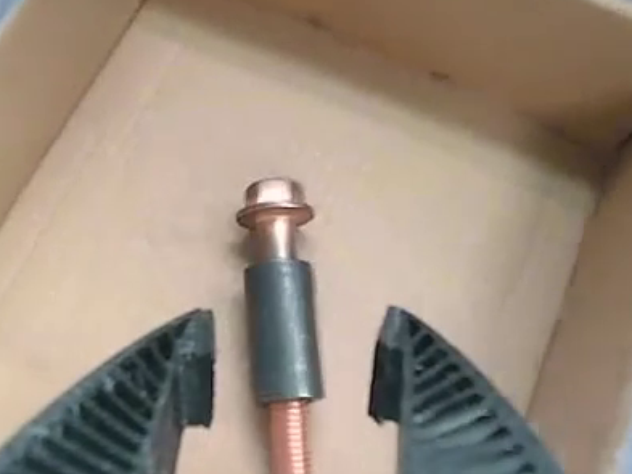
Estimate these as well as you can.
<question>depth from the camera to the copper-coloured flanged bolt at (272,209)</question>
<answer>0.186 m.</answer>
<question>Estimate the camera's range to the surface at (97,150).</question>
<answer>0.203 m.</answer>
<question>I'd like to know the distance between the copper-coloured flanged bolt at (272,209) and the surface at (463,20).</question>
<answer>0.073 m.</answer>
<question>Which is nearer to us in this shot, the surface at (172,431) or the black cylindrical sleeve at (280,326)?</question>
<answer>The surface at (172,431).</answer>
